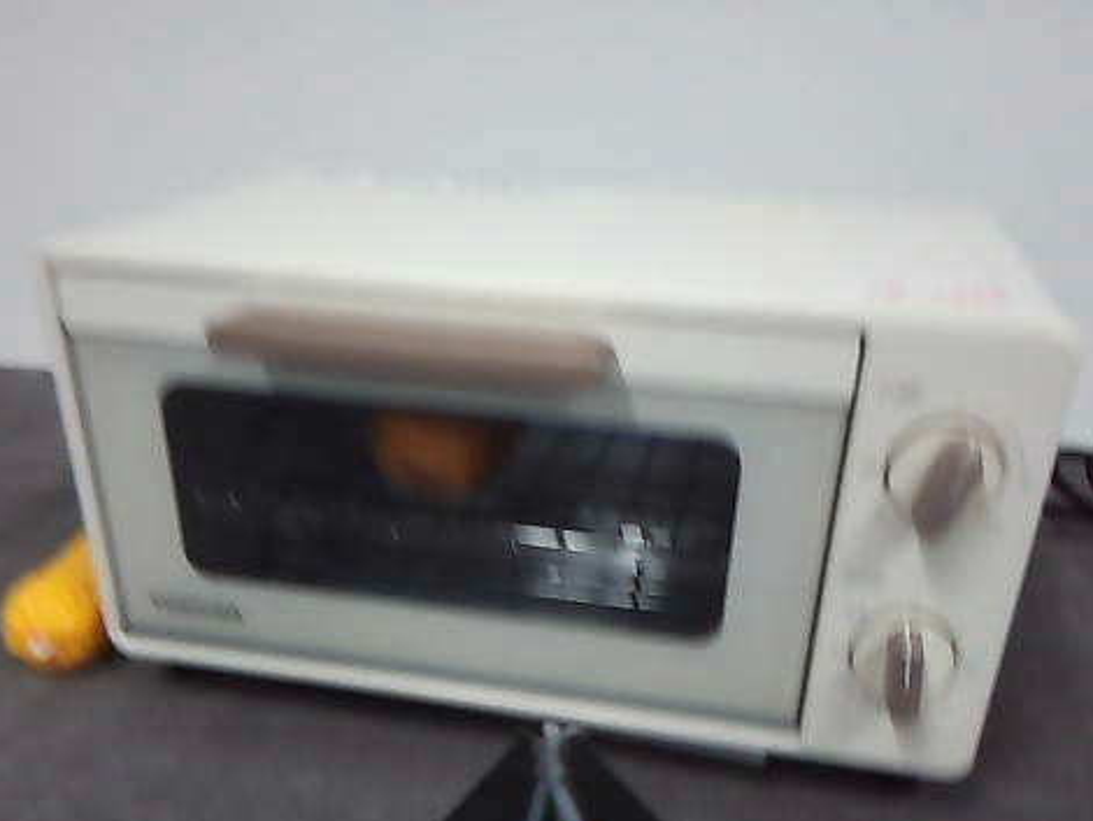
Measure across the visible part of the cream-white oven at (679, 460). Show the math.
Real size ≈ 35.5 cm
Edges: (56, 379), (1039, 507)
Apparent size = √((1039 - 56)² + (507 - 379)²) = 991 px
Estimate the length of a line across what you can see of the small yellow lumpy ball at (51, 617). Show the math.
Real size ≈ 4.9 cm
Edges: (39, 569), (65, 671)
Apparent size = √((65 - 39)² + (671 - 569)²) = 105 px
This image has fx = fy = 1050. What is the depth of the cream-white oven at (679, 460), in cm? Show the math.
Depth = focal length · real size / apparent size = 1050 · 35.5 / 991 = 37.6 cm
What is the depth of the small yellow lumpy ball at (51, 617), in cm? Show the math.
Depth = focal length · real size / apparent size = 1050 · 4.9 / 105 = 49.0 cm
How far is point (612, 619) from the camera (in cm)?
40.3
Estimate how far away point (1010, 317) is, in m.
0.326
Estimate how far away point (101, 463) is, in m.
0.417
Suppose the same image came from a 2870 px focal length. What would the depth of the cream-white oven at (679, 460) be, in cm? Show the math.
Depth = focal length · real size / apparent size = 2870 · 35.5 / 991 = 102.8 cm
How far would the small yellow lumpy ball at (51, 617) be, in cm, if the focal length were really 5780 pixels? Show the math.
Depth = focal length · real size / apparent size = 5780 · 4.9 / 105 = 269.7 cm
